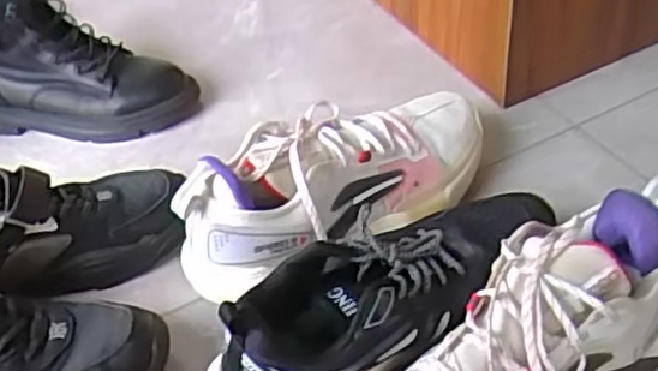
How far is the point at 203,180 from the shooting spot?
22.19 inches

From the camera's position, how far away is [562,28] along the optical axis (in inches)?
30.79

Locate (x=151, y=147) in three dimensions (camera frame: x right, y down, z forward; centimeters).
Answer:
(-18.6, -4.0, 80.7)

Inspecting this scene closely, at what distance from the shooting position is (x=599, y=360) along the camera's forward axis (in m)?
0.490

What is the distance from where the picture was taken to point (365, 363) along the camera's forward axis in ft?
1.641

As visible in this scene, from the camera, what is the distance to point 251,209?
0.581 meters

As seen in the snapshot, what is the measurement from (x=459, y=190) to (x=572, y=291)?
0.672 ft

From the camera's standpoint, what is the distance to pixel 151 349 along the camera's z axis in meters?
0.557

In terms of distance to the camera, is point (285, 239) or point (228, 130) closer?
point (285, 239)

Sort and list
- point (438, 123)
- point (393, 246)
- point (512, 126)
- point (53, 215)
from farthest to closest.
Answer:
point (512, 126) > point (438, 123) > point (53, 215) > point (393, 246)

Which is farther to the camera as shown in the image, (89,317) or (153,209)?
(153,209)

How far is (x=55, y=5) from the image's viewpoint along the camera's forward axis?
80.0 cm

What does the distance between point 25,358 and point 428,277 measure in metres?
0.288

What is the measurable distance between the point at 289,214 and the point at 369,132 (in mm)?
112

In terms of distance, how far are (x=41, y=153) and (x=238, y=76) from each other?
0.766 feet

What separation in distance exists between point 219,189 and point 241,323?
5.16 inches

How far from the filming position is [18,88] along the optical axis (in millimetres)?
809

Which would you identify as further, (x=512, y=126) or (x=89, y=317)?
(x=512, y=126)

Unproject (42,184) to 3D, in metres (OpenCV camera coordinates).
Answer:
(-0.237, -0.001, 0.636)

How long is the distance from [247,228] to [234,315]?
120mm

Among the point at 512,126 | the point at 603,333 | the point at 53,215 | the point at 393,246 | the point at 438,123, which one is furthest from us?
the point at 512,126

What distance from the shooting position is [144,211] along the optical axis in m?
0.645

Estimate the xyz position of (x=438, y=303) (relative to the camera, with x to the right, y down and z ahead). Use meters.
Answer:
(0.077, 0.083, 0.541)
